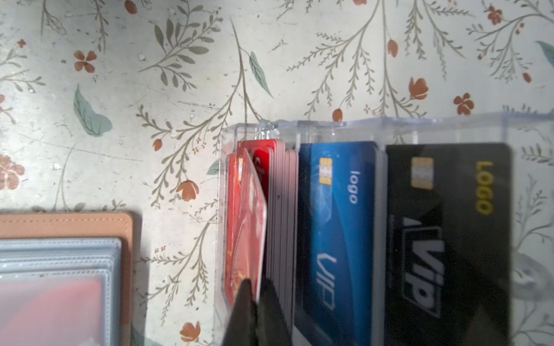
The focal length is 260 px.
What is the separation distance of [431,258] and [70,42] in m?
0.197

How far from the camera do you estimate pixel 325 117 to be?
0.171 meters

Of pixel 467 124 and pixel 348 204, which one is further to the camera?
pixel 467 124

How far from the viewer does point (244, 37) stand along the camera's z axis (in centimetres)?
15.3

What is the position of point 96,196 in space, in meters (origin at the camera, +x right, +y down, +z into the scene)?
(-0.101, 0.012, 0.139)

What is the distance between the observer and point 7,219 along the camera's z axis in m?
0.124

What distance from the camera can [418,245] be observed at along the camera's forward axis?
10.7 centimetres

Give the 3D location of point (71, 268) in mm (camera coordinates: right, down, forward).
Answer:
(-101, 43, 124)

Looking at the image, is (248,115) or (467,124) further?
(467,124)

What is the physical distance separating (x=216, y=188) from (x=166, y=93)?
0.198 feet

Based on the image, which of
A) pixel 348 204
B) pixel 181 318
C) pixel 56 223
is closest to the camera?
pixel 348 204

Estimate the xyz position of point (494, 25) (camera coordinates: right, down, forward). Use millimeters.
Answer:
(165, -106, 201)

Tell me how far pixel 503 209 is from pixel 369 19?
14.2cm

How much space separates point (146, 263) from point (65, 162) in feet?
0.226

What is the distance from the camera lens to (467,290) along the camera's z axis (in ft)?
0.304

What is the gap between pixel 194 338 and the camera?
160mm

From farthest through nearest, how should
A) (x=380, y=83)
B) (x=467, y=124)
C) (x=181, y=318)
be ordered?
(x=467, y=124), (x=380, y=83), (x=181, y=318)

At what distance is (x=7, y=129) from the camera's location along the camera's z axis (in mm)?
125

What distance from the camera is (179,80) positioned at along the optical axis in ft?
0.478

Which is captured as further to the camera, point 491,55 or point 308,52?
point 491,55

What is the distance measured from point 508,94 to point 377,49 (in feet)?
0.376

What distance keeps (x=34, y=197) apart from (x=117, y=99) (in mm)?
65

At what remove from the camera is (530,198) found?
0.718ft
